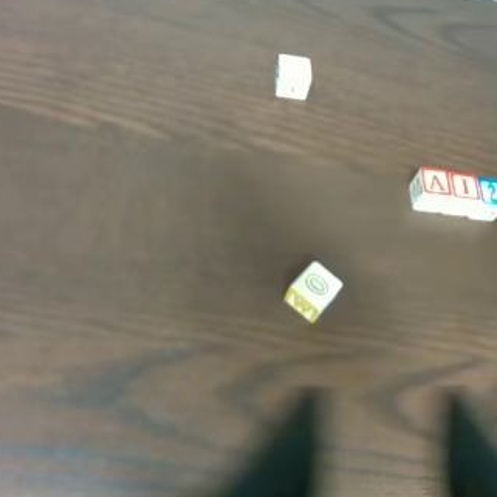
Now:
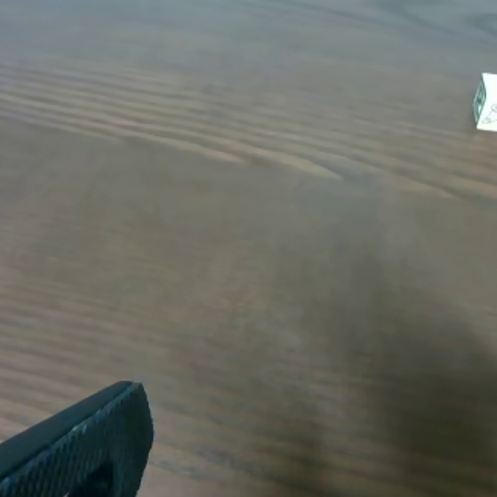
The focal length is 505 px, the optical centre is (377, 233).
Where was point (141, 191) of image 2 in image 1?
[14, 152]
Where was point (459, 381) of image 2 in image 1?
[246, 275]
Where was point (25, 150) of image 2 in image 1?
out of view
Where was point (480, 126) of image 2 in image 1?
[278, 94]
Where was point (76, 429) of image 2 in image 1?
on the gripper
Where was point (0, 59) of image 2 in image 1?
out of view
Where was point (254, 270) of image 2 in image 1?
[110, 210]
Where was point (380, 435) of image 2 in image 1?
[196, 307]
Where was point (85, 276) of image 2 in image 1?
out of view
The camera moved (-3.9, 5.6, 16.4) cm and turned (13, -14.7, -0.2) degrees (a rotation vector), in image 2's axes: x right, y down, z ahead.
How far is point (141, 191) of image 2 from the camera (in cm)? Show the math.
Match in image 1: (14, 152)
Lens distortion: too large to triangulate
Depth by eye ≈ 28.5 cm
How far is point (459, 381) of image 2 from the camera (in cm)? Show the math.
Match in image 1: (246, 275)
Lens distortion: small
With the camera's turn undone = (246, 275) rotated by (-13, 14.7, 0.2) degrees = (376, 392)
Shift in x = 376 − 459 = -83 px
Pixels from centre = 376 − 377 = -1 px
Depth = (focal length × move right − pixels from centre × move ahead) ÷ shift = (505 × (-3.9) − (-1) × 16.4) ÷ (-83) = (-1969.5 − (-16.4)) ÷ (-83) = -1953.1 ÷ (-83) = 23.5 cm
